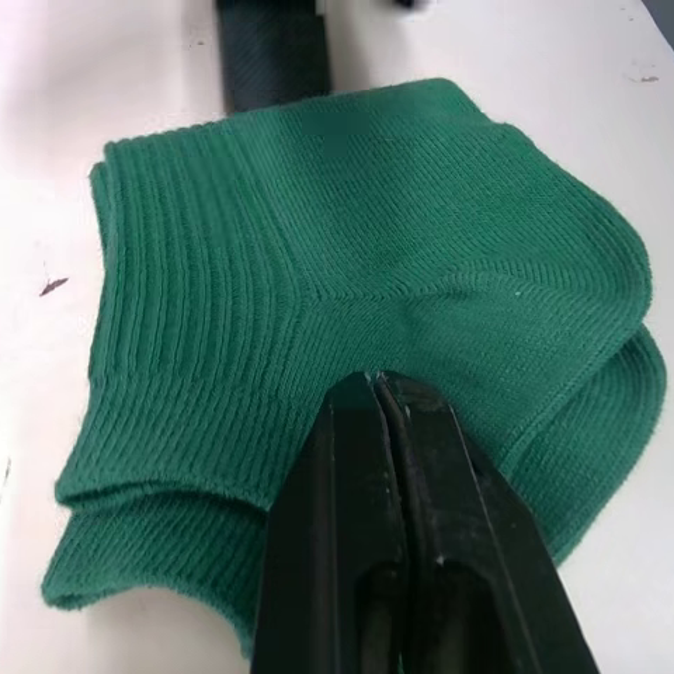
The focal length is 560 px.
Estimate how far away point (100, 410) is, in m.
0.09
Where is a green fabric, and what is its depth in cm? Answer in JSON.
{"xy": [365, 267], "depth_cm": 10.8}
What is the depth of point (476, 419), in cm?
8.9
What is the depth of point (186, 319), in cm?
10.0
